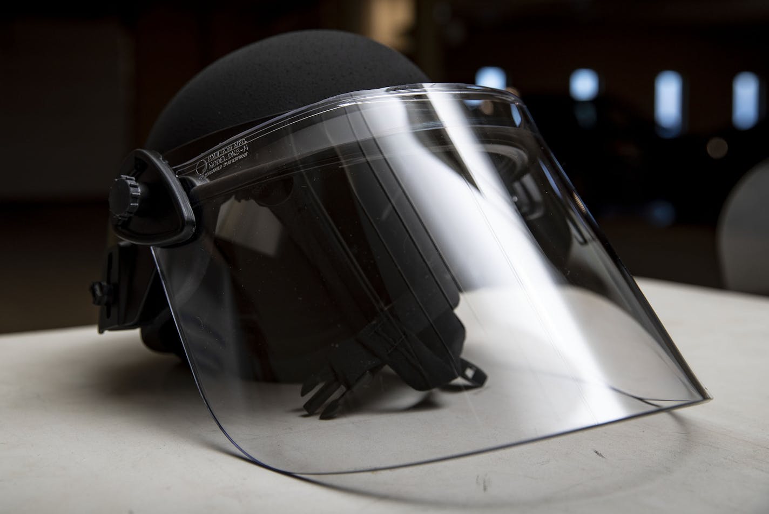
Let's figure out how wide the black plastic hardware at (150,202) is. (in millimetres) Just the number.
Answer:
62
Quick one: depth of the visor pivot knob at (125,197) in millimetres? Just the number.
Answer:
665
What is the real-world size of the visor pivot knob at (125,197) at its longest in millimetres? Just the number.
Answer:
30
